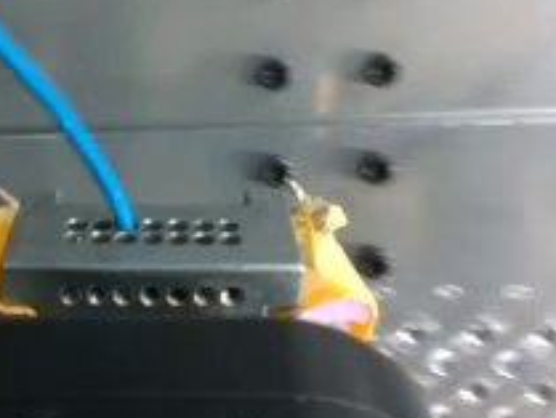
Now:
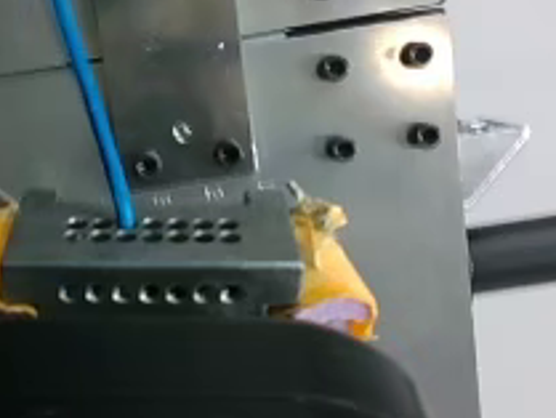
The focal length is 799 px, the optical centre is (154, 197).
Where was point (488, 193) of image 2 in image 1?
out of view
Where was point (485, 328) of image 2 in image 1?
out of view
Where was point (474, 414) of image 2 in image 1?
out of view
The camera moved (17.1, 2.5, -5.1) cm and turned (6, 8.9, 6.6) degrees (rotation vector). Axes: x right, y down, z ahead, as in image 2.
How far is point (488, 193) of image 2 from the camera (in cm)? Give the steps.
Match in image 1: out of view, so can't triangulate
Estimated depth: about 34.9 cm
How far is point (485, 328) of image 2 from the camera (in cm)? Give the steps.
Match in image 1: out of view, so can't triangulate
Estimated depth: about 37.0 cm
